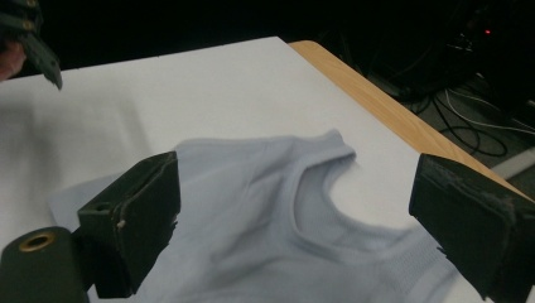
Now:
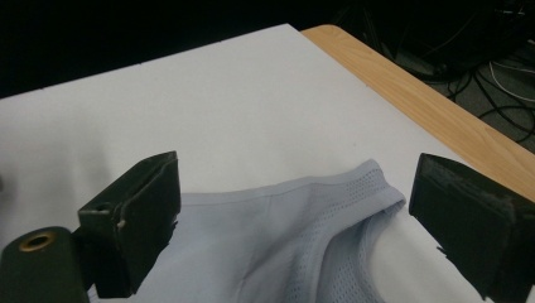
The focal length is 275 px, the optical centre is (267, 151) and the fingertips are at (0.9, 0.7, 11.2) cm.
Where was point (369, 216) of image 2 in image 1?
[329, 160]
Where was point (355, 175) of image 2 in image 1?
[322, 138]
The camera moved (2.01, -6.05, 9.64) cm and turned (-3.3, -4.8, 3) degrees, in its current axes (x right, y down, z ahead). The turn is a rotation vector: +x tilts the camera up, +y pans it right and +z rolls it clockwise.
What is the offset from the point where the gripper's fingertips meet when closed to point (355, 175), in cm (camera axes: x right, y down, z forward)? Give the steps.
Match in image 1: (322, 138)
Lens distortion: small
Without the rotation = (322, 138) rotated by (3.3, 4.8, -3) degrees = (346, 118)
Parallax in y = 118 - 175 = -57 px
Pixels from centre = 118 - 151 = -33 px
Depth = (focal length × move down - pixels from centre × move ahead) / parallax = (275 × (-6.05) - (-33) × 9.64) / (-57) = (-1663.75 - (-318.12)) / (-57) = -1345.63 / (-57) = 23.6 cm
Right of the camera = (x - centre x) × depth / focal length = (355 - 267) × 23.6 / 275 = 7.6 cm
Down from the camera = (y - centre y) × depth / focal length = (175 - 151) × 23.6 / 275 = 2.1 cm
From the fingertips = (right, down, depth) - fingertips = (7.6, 2.1, 23.6) - (0.9, 0.7, 11.2) = (6.7, 1.4, 12.4) cm
Between the fingers? no
